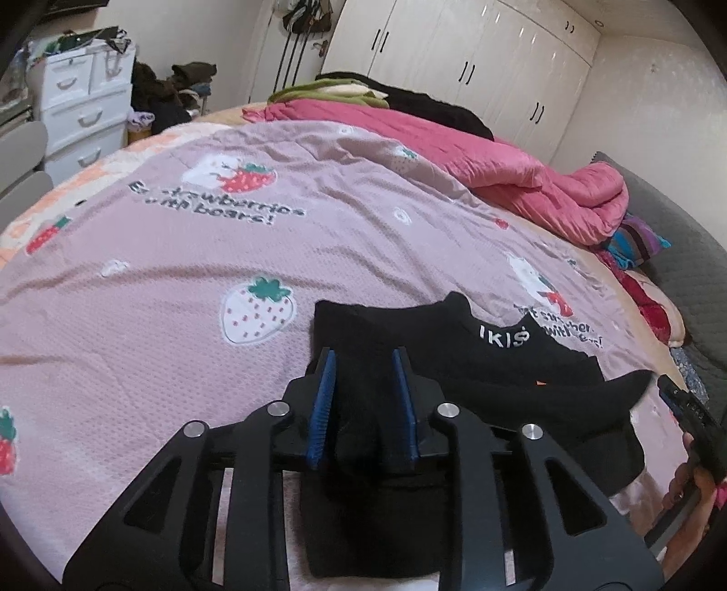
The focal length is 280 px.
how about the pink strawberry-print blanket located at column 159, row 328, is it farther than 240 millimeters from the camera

No.

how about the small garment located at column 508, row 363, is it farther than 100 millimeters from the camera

Yes.

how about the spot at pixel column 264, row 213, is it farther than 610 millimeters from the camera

No.

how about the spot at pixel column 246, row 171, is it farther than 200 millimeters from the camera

Yes.

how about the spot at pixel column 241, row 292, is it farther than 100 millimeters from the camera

Yes.

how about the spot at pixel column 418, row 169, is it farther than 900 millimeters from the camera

No.

